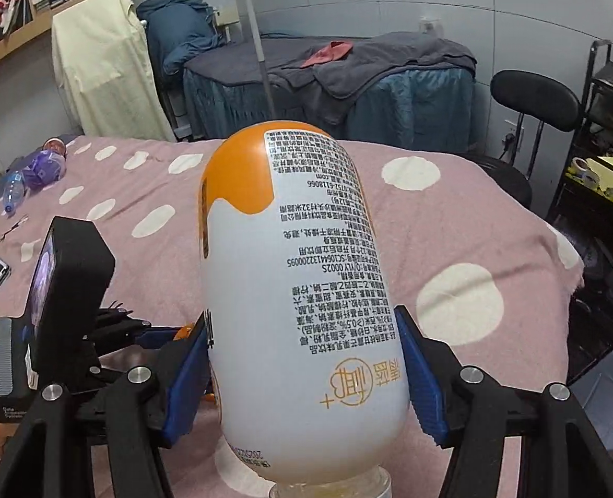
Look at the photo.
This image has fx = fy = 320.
Straight-line distance, the spot at pixel [518, 124] to the drink bottle seen at [301, 282]: 1.009 meters.
Seen from the camera, of the drink bottle seen at [301, 282] and the spot at pixel [471, 148] the further one is the spot at pixel [471, 148].
Relative to the camera, the spot at pixel [518, 124] sits at a depth of 0.761 meters.
Straight-line distance, the spot at pixel [297, 493] to the spot at pixel [463, 21]: 1.319 meters.
Of the spot at pixel [351, 398] and the spot at pixel [450, 250], the more remote from the camera is the spot at pixel [450, 250].
From the viewpoint of this photo, the spot at pixel [463, 21] is 0.850 meters away.
